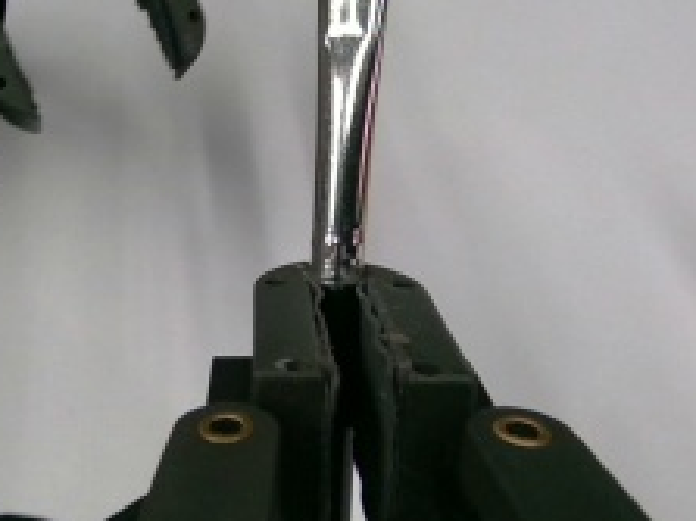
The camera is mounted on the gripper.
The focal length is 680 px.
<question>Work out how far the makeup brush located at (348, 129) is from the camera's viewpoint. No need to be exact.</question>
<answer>0.09m</answer>
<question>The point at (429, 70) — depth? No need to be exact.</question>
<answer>0.34m</answer>
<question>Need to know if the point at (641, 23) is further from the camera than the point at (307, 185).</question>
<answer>yes</answer>
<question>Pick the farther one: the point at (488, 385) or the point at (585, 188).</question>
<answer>the point at (585, 188)</answer>
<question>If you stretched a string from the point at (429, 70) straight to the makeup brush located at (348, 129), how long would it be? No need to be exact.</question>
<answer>0.27m</answer>
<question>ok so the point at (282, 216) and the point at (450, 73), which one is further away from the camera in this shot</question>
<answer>the point at (450, 73)</answer>
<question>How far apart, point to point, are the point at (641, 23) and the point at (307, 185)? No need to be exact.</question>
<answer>0.19m</answer>
